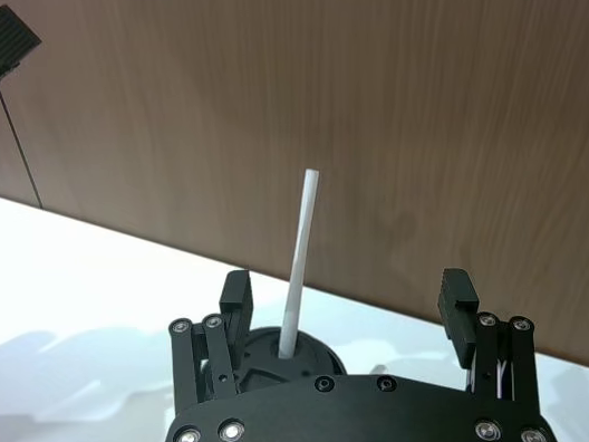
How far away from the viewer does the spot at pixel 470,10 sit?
30.4 cm
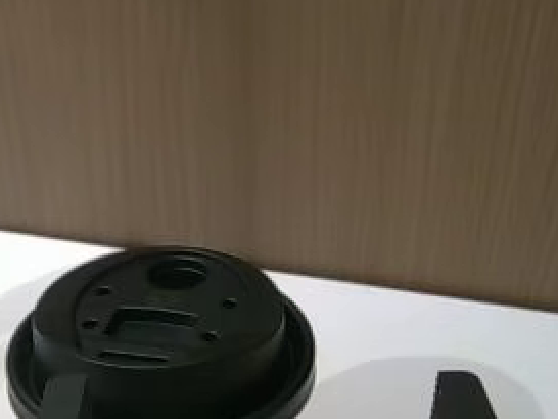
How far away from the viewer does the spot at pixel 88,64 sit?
44.0 cm
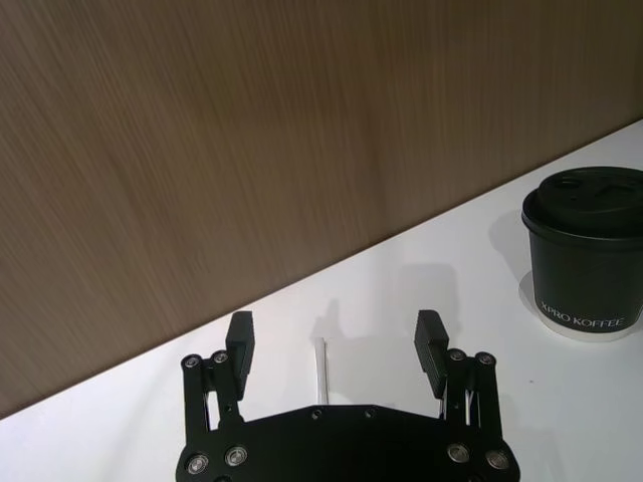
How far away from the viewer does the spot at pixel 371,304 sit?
36.9 cm
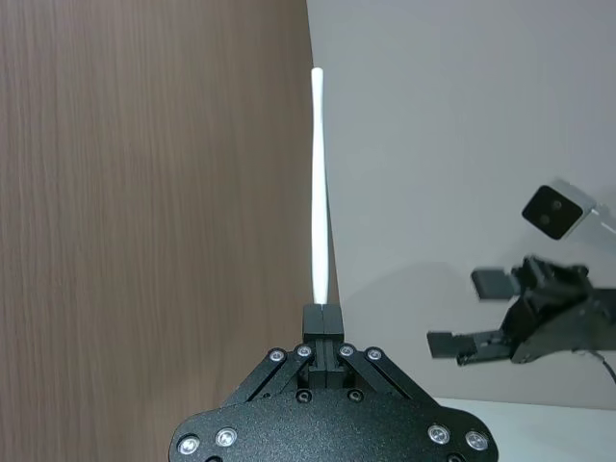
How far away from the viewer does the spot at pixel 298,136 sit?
76.4 cm
